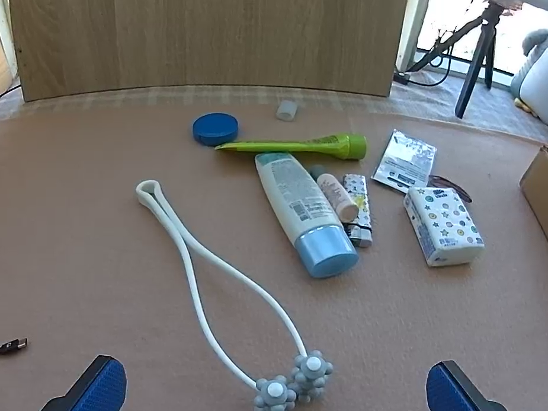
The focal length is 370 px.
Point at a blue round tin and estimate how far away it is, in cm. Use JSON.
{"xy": [214, 128], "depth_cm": 37.5}
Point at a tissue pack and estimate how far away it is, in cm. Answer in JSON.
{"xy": [444, 228], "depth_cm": 29.3}
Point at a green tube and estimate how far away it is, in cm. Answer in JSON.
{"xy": [299, 145], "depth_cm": 34.8}
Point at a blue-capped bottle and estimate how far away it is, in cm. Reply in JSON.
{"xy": [305, 210], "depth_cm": 29.0}
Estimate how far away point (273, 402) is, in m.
0.188
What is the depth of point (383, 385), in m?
0.238
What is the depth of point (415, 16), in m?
0.458
